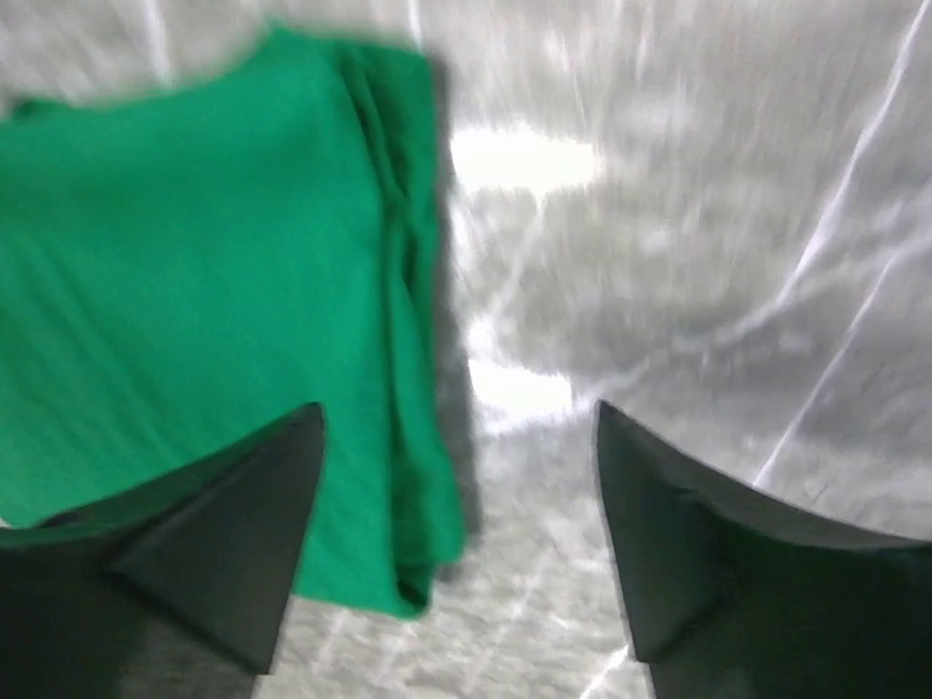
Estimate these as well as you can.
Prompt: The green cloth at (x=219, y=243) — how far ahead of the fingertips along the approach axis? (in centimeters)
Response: 7.6cm.

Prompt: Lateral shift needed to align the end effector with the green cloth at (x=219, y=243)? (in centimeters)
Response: 8.7cm to the left.

